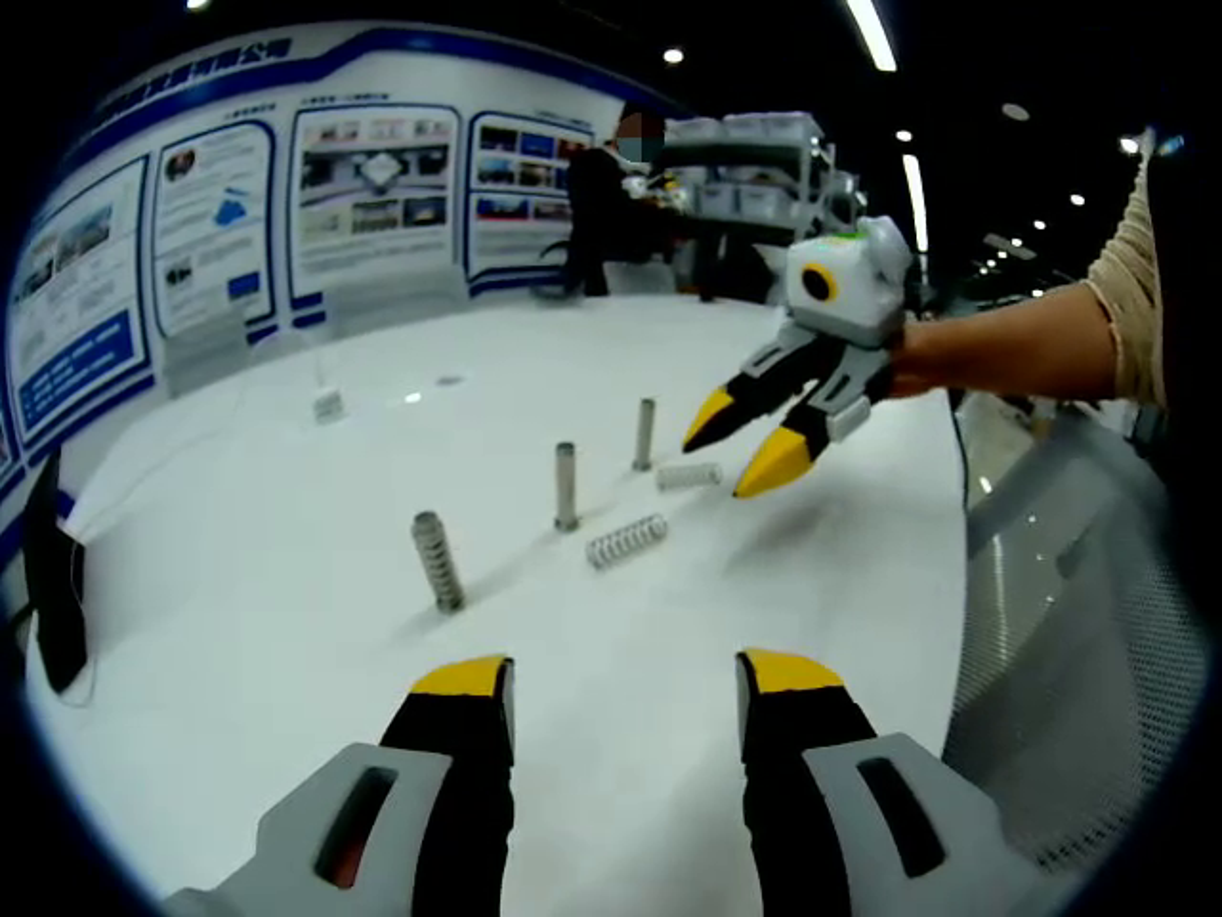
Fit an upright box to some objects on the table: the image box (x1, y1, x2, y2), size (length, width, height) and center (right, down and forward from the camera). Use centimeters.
1. metal coil spring: [412, 512, 464, 611]; [1.5, 0.8, 5.8]; [-8.4, 5.3, 18.1] cm

